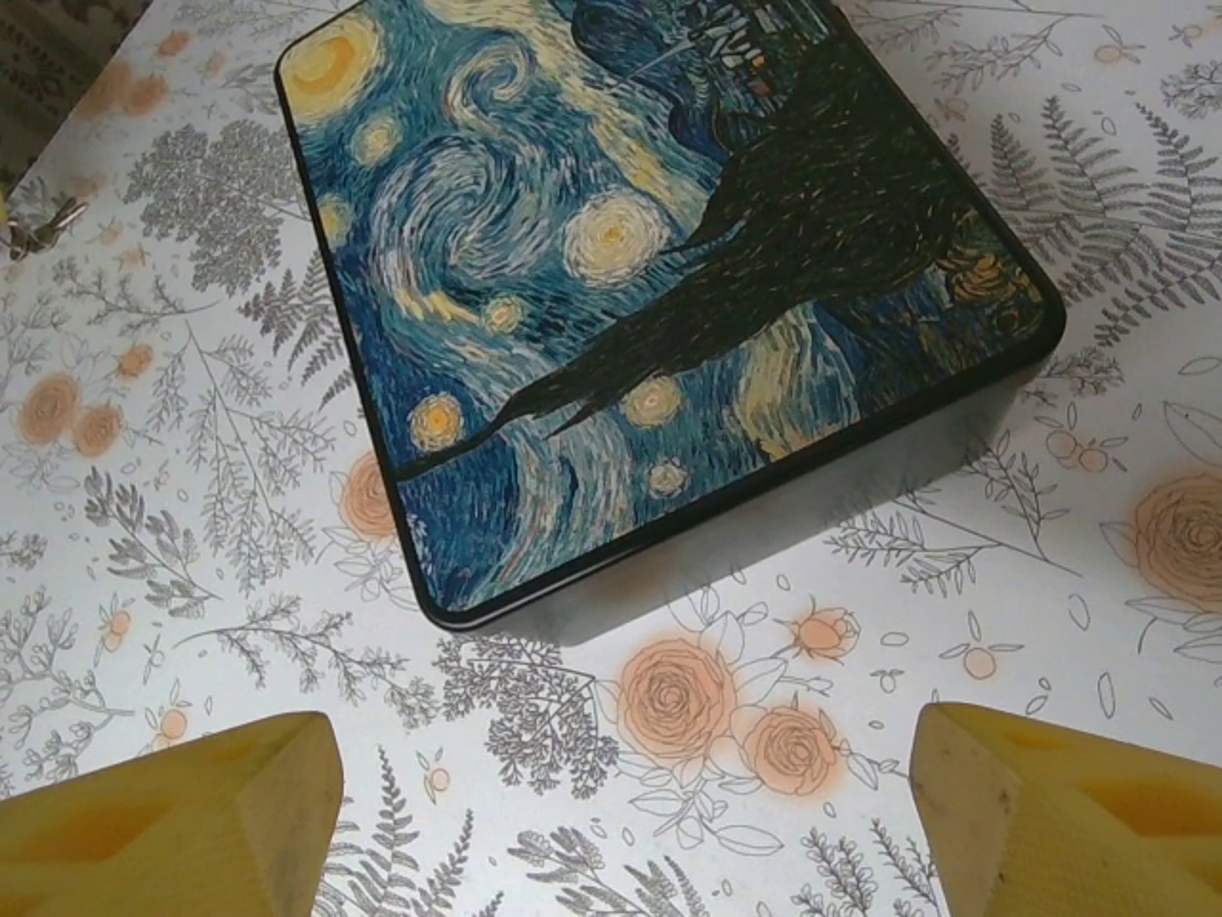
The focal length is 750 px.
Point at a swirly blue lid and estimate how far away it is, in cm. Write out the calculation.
Pixel: (650, 268)
Endpoints: (345, 348), (900, 91)
Size in pixels = sqrt((900 - 345)^2 + (348 - 91)^2) = 612 px
Physical size: about 17.7 cm
Distance from the camera = focal length * physical size / size in pixels = 750 * 17.7 / 612 = 21.7 cm
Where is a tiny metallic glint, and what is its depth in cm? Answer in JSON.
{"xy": [39, 224], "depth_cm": 43.7}
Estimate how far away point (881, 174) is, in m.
0.197
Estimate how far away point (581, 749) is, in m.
0.258
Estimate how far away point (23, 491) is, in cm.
37.3
